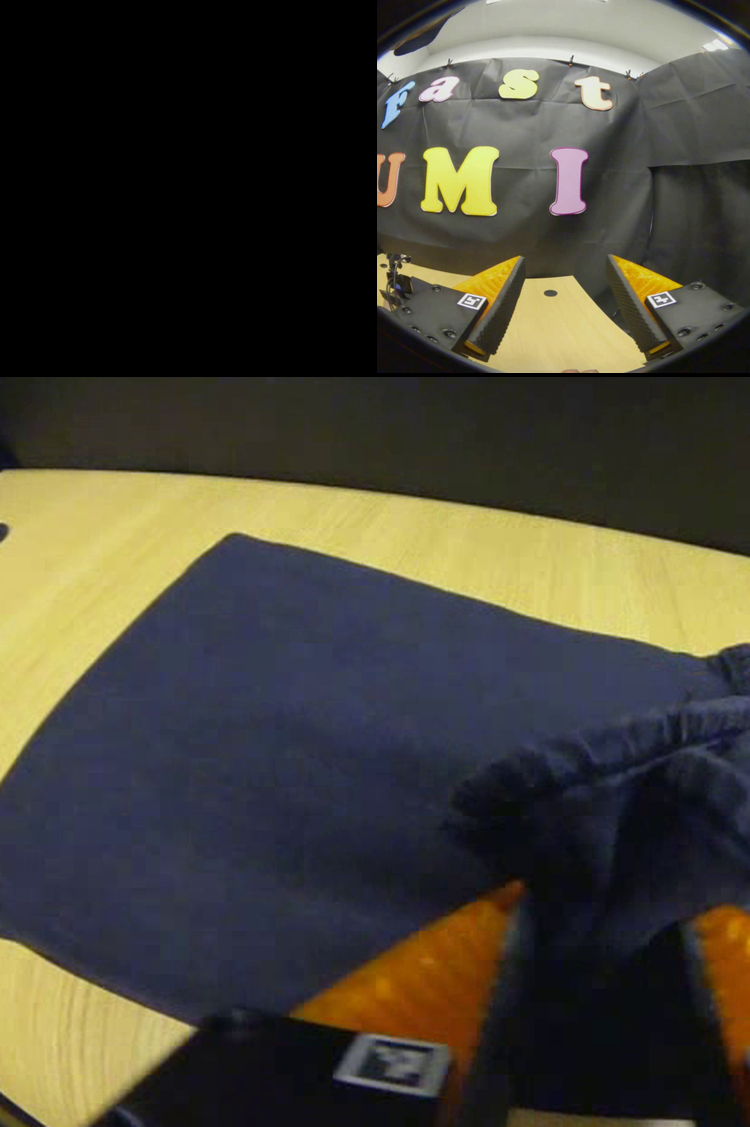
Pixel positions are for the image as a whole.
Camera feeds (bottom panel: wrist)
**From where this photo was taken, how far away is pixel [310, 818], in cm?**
Pixel [310, 818] sits about 19.8 centimeters away.

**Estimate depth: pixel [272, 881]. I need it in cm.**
It's about 18.3 centimeters away.

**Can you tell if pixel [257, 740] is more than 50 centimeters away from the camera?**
No

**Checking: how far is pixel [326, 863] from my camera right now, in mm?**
Close to 187 millimeters.

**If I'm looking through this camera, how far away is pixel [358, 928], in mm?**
173 millimeters, roughly.

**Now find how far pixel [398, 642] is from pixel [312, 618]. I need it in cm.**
5.6 centimeters or so.

